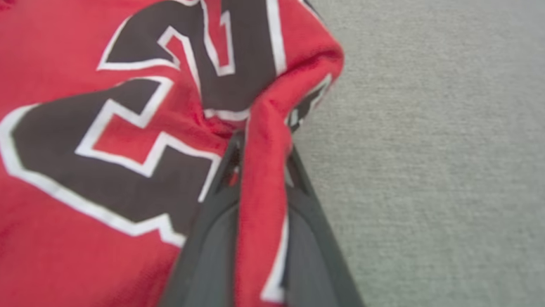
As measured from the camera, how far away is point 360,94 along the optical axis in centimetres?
16.2

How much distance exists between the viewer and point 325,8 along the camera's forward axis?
0.203 m

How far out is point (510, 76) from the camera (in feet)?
0.600

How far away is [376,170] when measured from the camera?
140 mm

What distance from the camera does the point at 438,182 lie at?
0.140m

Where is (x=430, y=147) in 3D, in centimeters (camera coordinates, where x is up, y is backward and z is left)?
(0.3, -14.9, -6.8)

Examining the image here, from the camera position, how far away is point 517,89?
17.7 cm

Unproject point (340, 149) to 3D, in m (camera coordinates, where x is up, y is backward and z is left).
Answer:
(0.002, -0.144, -0.028)

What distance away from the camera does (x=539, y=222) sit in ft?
0.442

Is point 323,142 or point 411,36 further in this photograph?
point 411,36

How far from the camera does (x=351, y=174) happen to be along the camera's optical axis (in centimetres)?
13.8

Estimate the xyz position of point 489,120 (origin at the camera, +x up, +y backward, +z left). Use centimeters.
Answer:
(1.5, -16.2, -10.2)

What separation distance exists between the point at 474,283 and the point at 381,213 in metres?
0.037

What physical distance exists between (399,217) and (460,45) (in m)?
0.123

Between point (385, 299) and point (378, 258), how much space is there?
0.013 m

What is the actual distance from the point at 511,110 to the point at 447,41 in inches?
2.11

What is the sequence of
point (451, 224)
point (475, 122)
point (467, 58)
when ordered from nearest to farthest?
point (451, 224), point (475, 122), point (467, 58)

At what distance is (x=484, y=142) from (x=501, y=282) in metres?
0.061

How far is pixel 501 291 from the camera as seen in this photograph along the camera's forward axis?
0.392 feet

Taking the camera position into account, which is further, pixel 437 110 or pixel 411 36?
pixel 411 36

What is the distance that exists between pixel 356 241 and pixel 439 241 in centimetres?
3.1

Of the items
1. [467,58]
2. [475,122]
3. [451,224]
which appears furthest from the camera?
[467,58]
